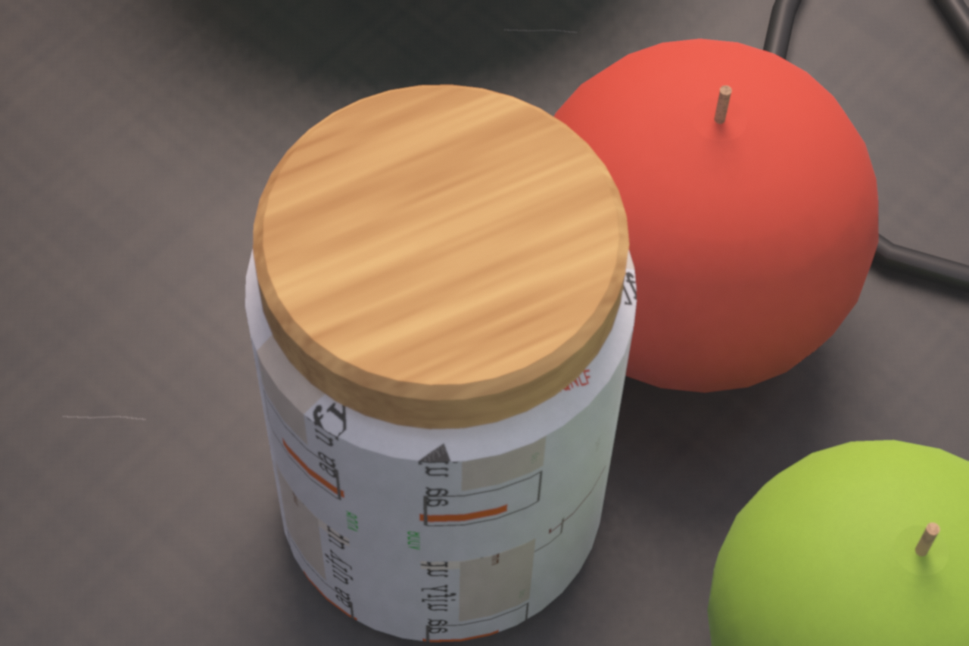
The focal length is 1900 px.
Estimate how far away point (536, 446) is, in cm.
34.6
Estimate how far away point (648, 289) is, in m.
0.41
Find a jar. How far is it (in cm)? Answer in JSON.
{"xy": [440, 355], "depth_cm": 33.0}
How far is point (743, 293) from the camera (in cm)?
40.3
